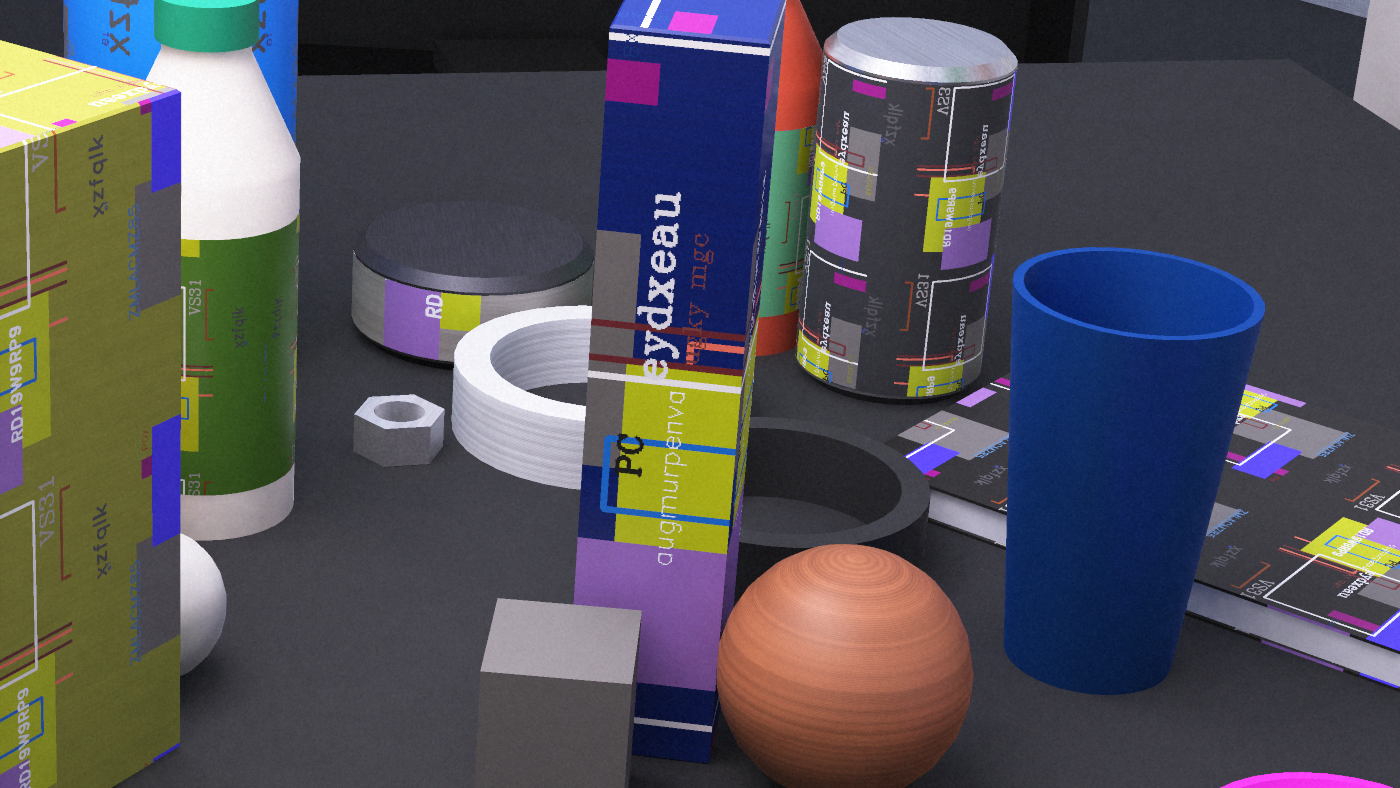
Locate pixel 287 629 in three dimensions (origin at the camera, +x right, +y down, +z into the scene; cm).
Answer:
(-11.7, 6.7, 82.3)

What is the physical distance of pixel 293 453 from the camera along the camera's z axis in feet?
2.91

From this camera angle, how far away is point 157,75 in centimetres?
83.2

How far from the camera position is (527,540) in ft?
2.91

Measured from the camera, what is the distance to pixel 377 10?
7.774 ft

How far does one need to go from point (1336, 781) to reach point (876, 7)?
169.6 centimetres

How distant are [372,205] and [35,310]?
19.30 inches

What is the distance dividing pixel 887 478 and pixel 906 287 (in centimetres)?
10.4

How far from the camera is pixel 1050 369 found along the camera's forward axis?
78.6 cm

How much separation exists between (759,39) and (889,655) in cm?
15.7

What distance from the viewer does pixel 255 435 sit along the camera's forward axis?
86.4 centimetres

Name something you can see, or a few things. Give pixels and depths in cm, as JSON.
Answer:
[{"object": "can", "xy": [460, 274], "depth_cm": 99.1}, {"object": "block", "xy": [557, 696], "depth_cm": 71.2}]

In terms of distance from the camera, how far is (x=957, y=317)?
0.99 meters

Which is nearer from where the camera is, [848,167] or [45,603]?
[45,603]

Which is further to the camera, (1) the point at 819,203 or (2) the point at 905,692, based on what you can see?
(1) the point at 819,203

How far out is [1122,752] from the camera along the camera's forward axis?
79.3cm

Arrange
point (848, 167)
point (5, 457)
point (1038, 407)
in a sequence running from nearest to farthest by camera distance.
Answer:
point (5, 457) → point (1038, 407) → point (848, 167)

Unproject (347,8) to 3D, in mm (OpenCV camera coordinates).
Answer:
(-288, -315, 2368)
